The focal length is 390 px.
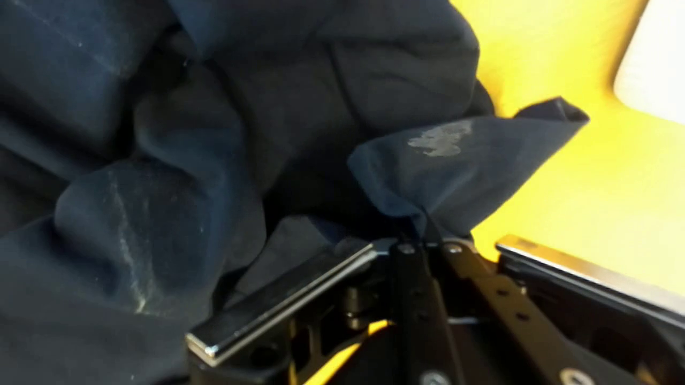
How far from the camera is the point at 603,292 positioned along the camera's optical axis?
0.355ft

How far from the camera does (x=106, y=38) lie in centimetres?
13.7

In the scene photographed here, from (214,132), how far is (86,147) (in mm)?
52

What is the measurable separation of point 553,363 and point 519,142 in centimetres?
10.6

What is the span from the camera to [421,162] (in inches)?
6.29

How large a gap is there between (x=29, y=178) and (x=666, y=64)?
1.030 ft

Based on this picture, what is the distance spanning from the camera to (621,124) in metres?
0.25

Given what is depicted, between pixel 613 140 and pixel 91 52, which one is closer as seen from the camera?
pixel 91 52

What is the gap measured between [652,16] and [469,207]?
0.16 metres

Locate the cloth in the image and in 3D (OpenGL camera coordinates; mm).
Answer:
[481,171], at (57, 9, -161)

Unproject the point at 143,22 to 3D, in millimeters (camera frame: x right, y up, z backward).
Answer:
(-70, 61, -139)

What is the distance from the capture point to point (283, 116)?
18.2 centimetres

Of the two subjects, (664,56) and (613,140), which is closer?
(664,56)

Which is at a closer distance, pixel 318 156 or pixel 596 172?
pixel 318 156

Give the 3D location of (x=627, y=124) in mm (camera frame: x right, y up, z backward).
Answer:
(181, 44, -249)

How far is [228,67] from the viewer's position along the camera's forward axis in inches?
6.54

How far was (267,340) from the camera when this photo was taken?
0.299ft

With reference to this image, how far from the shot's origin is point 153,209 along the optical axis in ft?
0.50
